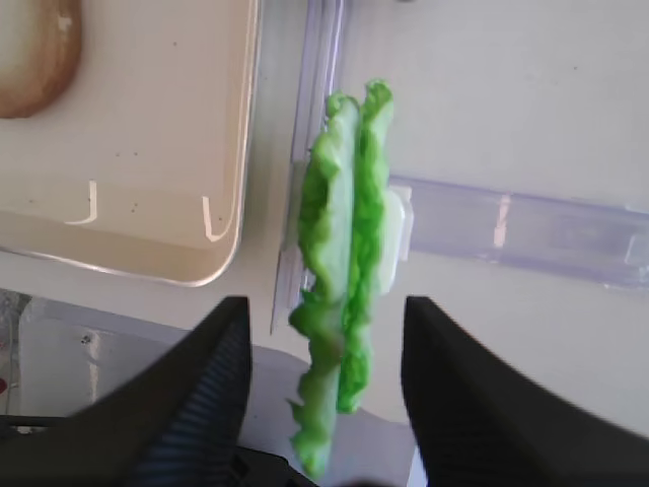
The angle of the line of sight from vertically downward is 19 degrees.
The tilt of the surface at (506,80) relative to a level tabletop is 0 degrees.
